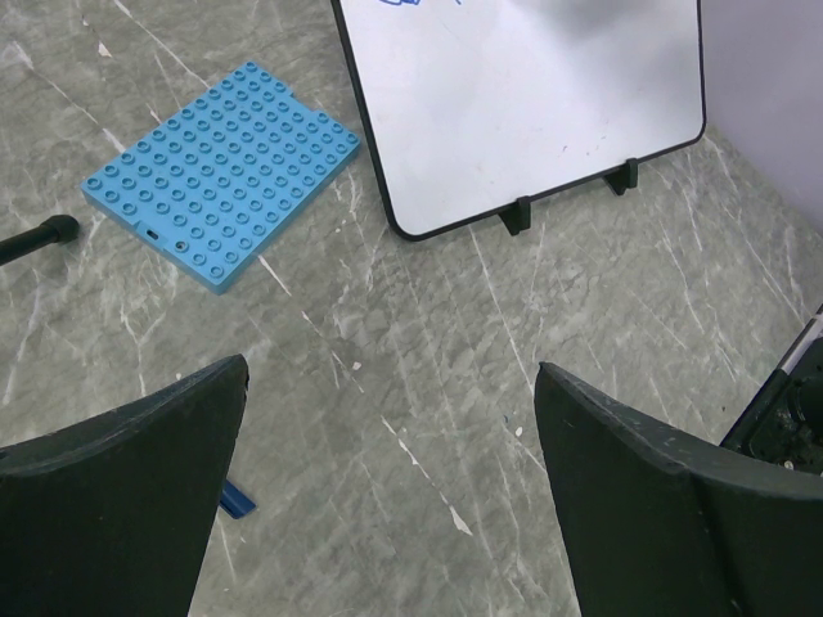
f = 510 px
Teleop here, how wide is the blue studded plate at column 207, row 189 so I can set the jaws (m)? Roughly 0.131 metres
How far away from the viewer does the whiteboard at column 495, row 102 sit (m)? Roughly 0.420 metres
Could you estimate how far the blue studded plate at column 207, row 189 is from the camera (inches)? Roughly 15.4 inches
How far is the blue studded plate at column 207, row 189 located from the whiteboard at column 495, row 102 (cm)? Roughly 24.5 centimetres
